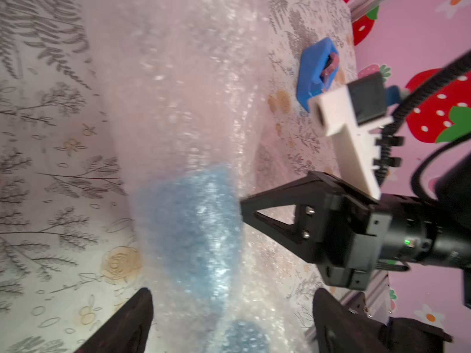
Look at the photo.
What lateral offset do the fingertips have to make up to be aligned with the darker blue tape dispenser at <319, 59>? Report lengths in cm. 15.0 cm right
How much up-down offset separates the darker blue tape dispenser at <319, 59> from the TCP's approach line in the tool frame? Report lengths in cm. 11.1 cm up
Would the hand remain short of the darker blue tape dispenser at <319, 59> following a 16 cm forward move along its axis? (yes/no) yes
